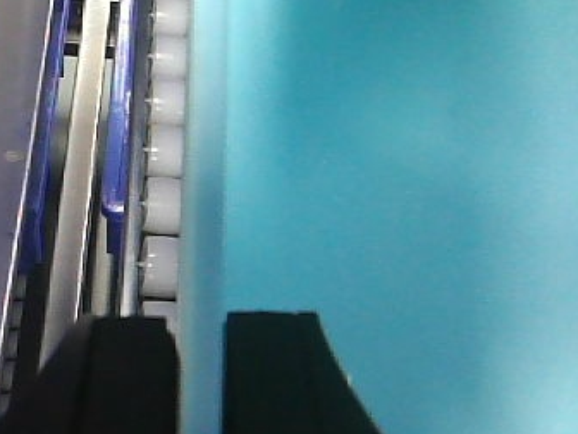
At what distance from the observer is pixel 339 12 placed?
0.719 feet

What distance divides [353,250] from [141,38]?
359 millimetres

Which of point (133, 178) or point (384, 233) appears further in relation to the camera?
point (133, 178)

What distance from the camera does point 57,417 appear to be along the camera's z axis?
8.8 centimetres

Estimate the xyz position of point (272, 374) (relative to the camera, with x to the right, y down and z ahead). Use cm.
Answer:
(-0.2, 1.8, 9.9)

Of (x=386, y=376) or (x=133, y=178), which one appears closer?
(x=386, y=376)

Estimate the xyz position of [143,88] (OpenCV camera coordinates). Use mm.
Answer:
(-86, -76, 495)

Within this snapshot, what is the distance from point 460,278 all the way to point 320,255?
0.108 feet

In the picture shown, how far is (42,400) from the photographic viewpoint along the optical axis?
91 millimetres

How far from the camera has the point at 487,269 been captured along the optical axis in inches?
8.32

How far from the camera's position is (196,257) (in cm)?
10.9

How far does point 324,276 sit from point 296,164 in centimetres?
2.7

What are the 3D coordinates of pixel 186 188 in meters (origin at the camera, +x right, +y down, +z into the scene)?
(-0.014, -0.004, 0.114)

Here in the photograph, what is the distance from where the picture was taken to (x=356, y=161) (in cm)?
20.7

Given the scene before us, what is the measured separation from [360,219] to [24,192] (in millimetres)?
239

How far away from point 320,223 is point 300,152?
0.018 m

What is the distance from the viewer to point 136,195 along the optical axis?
0.450 metres

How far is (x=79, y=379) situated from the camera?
95 millimetres

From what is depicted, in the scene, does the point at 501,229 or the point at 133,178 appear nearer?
the point at 501,229

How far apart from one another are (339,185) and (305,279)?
2.4 cm

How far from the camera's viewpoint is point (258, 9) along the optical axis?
0.219 m
